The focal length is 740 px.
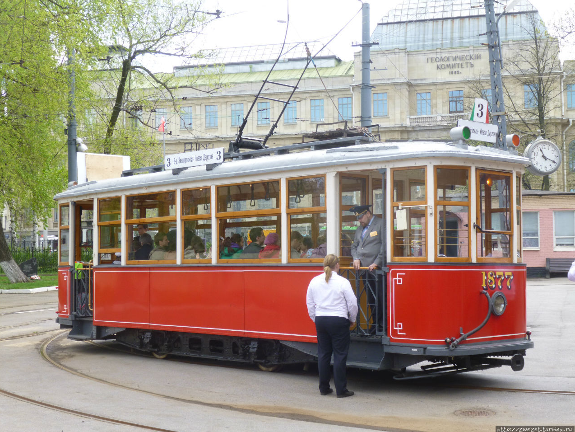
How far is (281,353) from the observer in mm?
9616

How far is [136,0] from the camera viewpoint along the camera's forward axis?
24.7 meters

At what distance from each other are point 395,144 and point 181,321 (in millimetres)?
4114

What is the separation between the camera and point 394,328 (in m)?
7.99

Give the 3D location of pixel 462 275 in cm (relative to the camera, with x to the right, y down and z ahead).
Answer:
(188, 64, 789)

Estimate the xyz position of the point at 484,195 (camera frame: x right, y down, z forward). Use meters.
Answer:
(2.21, -0.23, 8.28)

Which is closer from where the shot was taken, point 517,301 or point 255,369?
point 517,301

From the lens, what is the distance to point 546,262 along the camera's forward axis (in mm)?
32717

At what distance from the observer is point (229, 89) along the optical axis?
58.6 metres

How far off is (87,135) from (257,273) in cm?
2007

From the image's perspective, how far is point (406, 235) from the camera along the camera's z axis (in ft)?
26.7

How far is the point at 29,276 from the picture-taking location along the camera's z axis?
97.2 ft

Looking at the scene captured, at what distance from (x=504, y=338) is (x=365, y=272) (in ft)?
5.55

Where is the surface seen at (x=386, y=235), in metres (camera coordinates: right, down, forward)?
(1.11, 0.22, 8.27)

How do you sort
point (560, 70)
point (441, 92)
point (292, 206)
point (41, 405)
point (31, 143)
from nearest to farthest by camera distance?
point (41, 405)
point (292, 206)
point (31, 143)
point (560, 70)
point (441, 92)

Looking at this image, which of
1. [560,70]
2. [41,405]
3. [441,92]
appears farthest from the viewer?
[441,92]

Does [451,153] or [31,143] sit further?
[31,143]

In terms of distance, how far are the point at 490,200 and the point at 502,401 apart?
224cm

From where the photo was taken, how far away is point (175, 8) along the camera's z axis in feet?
84.0

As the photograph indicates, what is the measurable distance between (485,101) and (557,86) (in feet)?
144

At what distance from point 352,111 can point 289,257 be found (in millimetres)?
48947

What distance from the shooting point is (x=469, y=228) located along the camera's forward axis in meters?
8.10

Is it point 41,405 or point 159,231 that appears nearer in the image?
point 41,405
